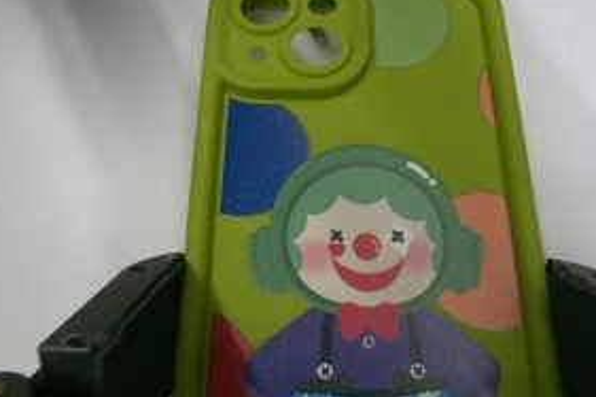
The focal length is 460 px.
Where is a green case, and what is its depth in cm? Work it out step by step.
Position in the image: (367, 389)
Opposite edges: (187, 246), (539, 246)
Span in pixels = 539 - 187 = 352 px
True span ≈ 6.4 cm
Distance = focal length * true span / span in pixels = 460 * 6.4 / 352 = 8.4 cm
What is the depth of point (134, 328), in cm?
6.3
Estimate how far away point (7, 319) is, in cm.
10.3
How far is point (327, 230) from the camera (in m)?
0.084
